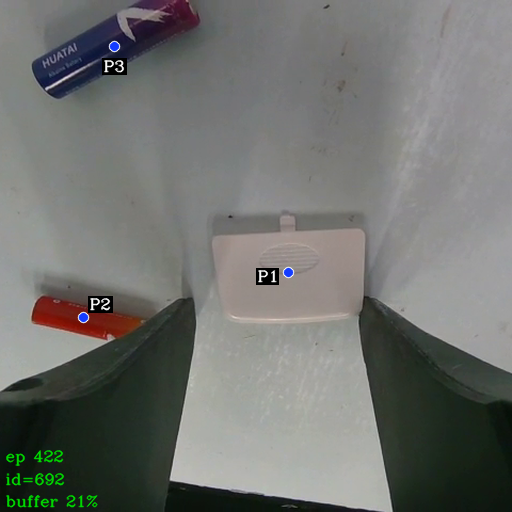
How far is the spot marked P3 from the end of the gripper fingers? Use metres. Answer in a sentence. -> Measured from the fingertips, the spot marked P3 is 0.093 m away.
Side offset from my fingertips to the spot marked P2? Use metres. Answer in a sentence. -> Compared with the fingertips, the spot marked P2 sits off to the side by 0.068 m to the left.
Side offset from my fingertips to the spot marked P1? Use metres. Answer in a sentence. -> Measured sideways from the fingers, the position of the spot marked P1 is 0.004 m to the right.
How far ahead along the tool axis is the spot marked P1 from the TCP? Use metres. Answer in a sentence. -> The gripper's remaining advance to be level with the spot marked P1 is 0.007 m.
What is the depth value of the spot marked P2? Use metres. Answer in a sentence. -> The distance between the lens and the spot marked P2 is 0.147 m.
